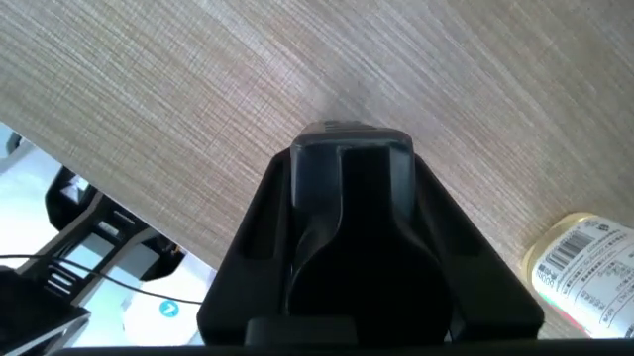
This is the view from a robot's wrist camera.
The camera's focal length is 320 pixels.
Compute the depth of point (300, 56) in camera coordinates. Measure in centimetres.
18.4 centimetres
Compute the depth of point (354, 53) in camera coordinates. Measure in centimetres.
18.5 centimetres
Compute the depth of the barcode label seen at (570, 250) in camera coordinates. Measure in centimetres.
18.3 centimetres
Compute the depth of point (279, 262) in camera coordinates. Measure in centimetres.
7.9 centimetres
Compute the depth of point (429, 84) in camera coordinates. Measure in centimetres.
19.0 centimetres
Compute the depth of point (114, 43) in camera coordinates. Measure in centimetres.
17.9 centimetres
